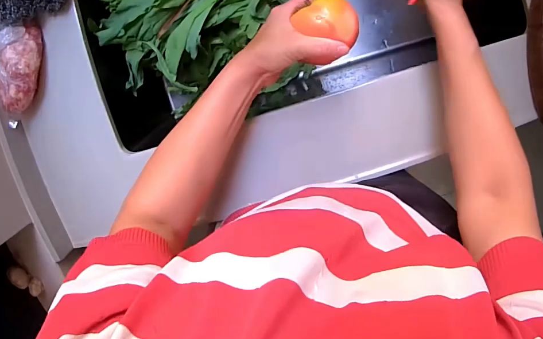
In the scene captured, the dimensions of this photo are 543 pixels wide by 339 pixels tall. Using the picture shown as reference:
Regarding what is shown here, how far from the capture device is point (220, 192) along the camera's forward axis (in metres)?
0.475

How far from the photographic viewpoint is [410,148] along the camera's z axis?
1.439ft

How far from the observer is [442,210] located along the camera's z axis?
1.393 feet

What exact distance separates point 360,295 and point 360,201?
0.118m

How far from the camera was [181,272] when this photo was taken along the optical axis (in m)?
0.238

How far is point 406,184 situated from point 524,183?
17.9 cm

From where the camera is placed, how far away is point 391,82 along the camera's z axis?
1.355ft

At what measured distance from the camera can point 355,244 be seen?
10.91 inches

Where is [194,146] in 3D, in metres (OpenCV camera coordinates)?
(-0.077, -0.022, 0.346)

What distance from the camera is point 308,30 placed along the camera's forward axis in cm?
34.2

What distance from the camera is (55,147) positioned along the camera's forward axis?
48.2 cm

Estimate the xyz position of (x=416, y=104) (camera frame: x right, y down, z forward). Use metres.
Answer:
(0.185, -0.078, 0.419)

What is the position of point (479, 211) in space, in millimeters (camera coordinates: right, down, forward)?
(194, 46, 291)

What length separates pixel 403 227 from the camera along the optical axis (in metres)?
0.324
